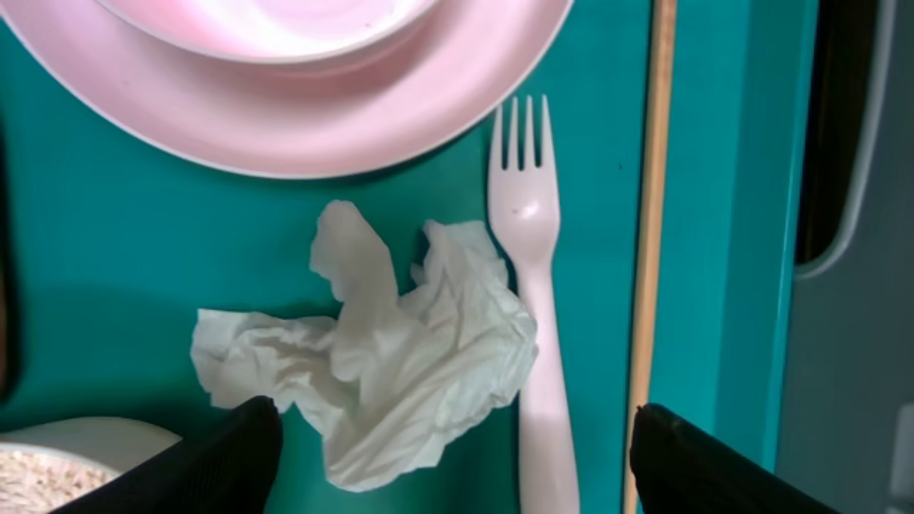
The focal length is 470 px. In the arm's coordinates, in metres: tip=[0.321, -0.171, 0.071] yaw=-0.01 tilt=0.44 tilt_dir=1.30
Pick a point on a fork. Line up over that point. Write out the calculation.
Fork: at (531, 286)
Going straight down, the gripper lands at: (441, 380)
Offset right in the picture: about 0.034 m
Offset up in the picture: about 0.023 m
Picture right, in the arm's axes = (cos(yaw), sin(yaw)) = (cos(-0.01), sin(-0.01)) = (1.000, -0.010)
Picture up, in the arm's axes = (-sin(yaw), cos(yaw)) = (0.010, 1.000)
Move = offset right * picture right + offset up * picture up = 0.034 * (1.000, -0.010) + 0.023 * (0.010, 1.000) = (0.034, 0.023) m
Target = tip + move = (0.321, -0.171) + (0.034, 0.023) = (0.355, -0.148) m
Length of the move = sqrt(0.034^2 + 0.023^2) = 0.041 m
Lined up before moving (within 0.02 m)? 0.041 >= 0.02, so no
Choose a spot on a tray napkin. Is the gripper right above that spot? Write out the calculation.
Tray napkin: at (386, 373)
Going straight down, the gripper lands at: (441, 380)
Offset right in the picture: about -0.015 m
Offset up in the picture: about 0.001 m
Picture right, in the arm's axes = (cos(yaw), sin(yaw)) = (cos(-0.01), sin(-0.01)) = (1.000, -0.010)
Picture up, in the arm's axes = (-sin(yaw), cos(yaw)) = (0.010, 1.000)
Move = offset right * picture right + offset up * picture up = -0.015 * (1.000, -0.010) + 0.001 * (0.010, 1.000) = (-0.015, 0.001) m
Target = tip + move = (0.321, -0.171) + (-0.015, 0.001) = (0.306, -0.170) m
Length of the move = sqrt((-0.015)^2 + 0.001^2) = 0.015 m
Lined up (within 0.02 m)? 0.015 < 0.02, so yes
